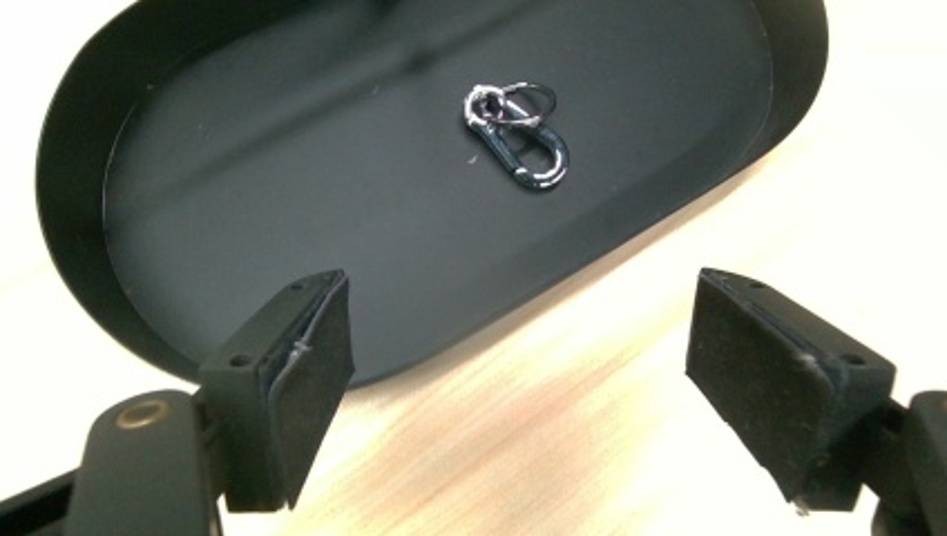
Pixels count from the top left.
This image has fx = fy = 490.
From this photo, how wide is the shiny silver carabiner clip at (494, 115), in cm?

4.7 centimeters

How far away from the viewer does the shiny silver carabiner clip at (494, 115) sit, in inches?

7.7 inches

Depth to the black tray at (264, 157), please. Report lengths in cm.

18.2 centimeters

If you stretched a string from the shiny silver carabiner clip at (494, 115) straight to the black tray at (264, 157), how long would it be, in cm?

9.1 centimeters

